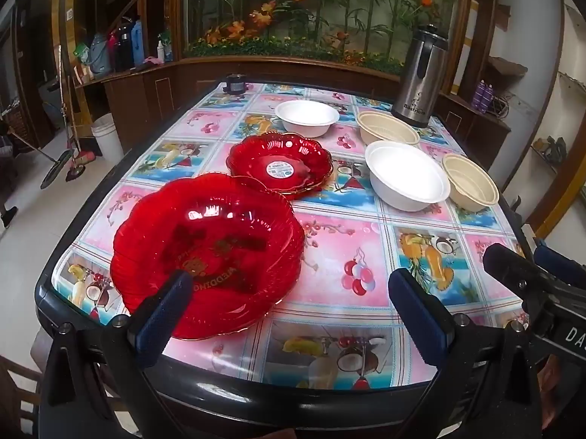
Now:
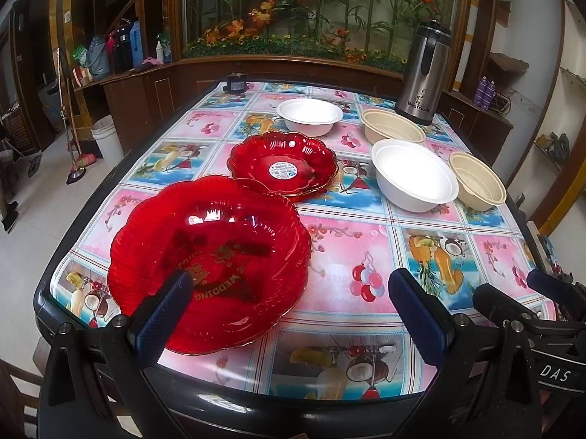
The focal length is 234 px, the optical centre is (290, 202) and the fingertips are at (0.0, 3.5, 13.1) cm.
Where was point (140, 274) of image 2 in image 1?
[141, 266]
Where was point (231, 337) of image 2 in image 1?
[227, 324]
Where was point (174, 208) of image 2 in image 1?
[175, 203]
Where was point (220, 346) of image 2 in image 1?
[216, 332]
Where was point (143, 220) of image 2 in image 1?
[144, 215]
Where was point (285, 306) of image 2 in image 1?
[278, 296]
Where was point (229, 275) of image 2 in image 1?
[226, 267]
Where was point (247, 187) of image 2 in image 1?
[245, 185]
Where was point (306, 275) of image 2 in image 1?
[299, 268]
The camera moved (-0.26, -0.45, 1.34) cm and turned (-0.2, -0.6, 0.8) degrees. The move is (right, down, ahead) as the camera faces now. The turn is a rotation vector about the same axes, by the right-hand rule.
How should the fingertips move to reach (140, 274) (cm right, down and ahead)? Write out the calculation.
In image 1: (141, 266)
Lens distortion: too large to triangulate
Depth: about 20.4 cm
Right of the camera: about -16.1 cm
Down from the camera: about 7.7 cm
Offset = (right, down, depth) - fingertips = (-16.1, 7.7, 20.4) - (0.0, 3.5, 13.1) = (-16.1, 4.2, 7.3) cm
Between the fingers? no
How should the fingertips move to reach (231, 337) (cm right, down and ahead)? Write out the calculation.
In image 1: (227, 324)
Lens distortion: too large to triangulate
Depth: about 14.8 cm
Right of the camera: about -4.3 cm
Down from the camera: about 10.0 cm
Offset = (right, down, depth) - fingertips = (-4.3, 10.0, 14.8) - (0.0, 3.5, 13.1) = (-4.3, 6.5, 1.7) cm
Between the fingers? no
